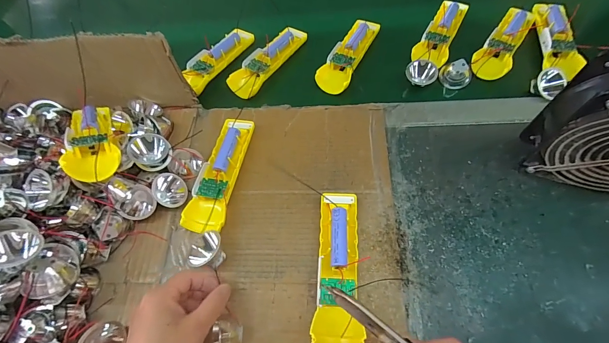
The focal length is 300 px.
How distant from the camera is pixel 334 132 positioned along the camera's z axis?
407 mm

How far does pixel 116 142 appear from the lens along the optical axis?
1.175ft

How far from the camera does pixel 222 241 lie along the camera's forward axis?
35.6 centimetres

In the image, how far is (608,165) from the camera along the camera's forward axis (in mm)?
300

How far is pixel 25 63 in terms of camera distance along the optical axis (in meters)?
0.37

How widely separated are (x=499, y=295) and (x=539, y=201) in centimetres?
12.1

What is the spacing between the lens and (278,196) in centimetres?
37.7

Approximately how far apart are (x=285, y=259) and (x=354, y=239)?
8.2cm

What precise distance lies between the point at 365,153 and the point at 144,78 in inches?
11.90

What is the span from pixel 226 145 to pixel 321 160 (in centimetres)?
12.2

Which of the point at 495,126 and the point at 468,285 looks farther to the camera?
the point at 495,126

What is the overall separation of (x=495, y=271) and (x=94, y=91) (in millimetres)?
533

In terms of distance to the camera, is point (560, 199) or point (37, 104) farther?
point (37, 104)

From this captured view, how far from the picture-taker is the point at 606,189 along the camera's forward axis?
13.09 inches

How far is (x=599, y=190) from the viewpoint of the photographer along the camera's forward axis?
1.110 feet

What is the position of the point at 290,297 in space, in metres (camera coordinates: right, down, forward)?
(-0.015, 0.136, 0.326)

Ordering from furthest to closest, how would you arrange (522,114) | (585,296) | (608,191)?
(522,114)
(608,191)
(585,296)

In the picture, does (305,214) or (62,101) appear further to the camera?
(62,101)

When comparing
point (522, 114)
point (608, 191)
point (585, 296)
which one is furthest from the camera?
point (522, 114)

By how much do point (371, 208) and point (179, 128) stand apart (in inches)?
11.23

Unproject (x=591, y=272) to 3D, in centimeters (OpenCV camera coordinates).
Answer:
(29.6, 10.4, 31.2)

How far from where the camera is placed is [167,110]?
43.4 centimetres

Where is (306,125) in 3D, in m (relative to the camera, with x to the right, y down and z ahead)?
(0.003, -0.063, 0.416)
